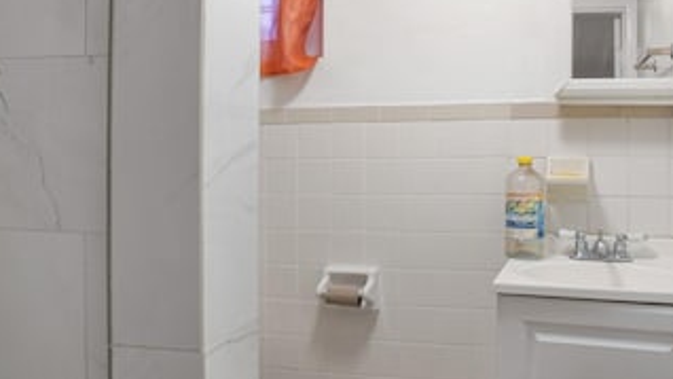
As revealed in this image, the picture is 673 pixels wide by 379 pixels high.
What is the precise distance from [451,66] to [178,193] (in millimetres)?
1266

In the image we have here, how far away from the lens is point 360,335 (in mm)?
1955

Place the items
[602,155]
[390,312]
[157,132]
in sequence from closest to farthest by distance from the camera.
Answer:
[157,132], [602,155], [390,312]

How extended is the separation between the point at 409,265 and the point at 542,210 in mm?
527

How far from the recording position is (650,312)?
112cm

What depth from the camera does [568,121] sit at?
1.64 metres

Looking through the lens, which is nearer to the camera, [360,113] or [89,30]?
[89,30]

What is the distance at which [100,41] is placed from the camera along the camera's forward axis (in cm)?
86

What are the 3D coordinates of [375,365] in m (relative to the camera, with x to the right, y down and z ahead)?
(0.16, 0.63, 1.93)

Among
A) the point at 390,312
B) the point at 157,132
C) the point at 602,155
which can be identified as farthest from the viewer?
the point at 390,312

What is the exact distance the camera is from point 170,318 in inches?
31.6

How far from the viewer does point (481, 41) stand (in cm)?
175

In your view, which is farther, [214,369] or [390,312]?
[390,312]

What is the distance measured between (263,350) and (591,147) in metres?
1.42

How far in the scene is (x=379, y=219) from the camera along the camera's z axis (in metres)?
1.92

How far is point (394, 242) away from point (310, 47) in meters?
0.78

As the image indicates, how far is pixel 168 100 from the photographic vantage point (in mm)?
790

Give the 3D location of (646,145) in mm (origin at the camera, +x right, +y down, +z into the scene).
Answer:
(1026, -145, 1530)

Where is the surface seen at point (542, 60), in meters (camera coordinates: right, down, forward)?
(0.71, -0.44, 1.66)

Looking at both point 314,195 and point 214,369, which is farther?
point 314,195

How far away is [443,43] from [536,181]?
1.95ft

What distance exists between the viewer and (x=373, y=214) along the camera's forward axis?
1.93 m

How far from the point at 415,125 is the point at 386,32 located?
36 cm
